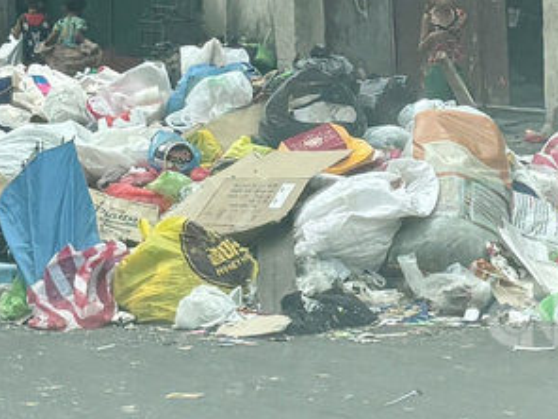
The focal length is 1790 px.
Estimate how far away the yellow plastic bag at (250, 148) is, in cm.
901.2
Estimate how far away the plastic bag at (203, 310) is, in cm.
646.1
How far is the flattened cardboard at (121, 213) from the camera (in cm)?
768.8
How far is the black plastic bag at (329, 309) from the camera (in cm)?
646.9
